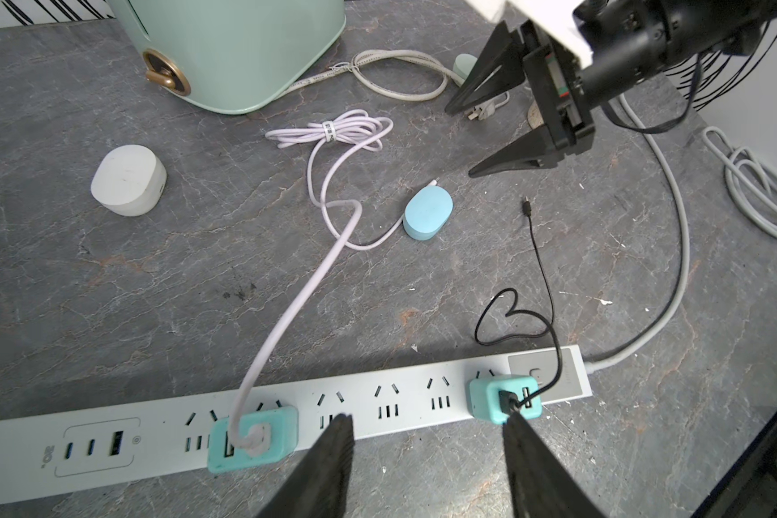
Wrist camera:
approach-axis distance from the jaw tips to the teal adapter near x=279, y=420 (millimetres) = 55
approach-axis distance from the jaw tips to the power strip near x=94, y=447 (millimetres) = 54
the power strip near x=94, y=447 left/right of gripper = left
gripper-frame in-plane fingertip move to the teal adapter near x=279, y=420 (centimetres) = left 8.9, then down 7.7
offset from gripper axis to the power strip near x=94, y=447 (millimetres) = left 210, then down 100
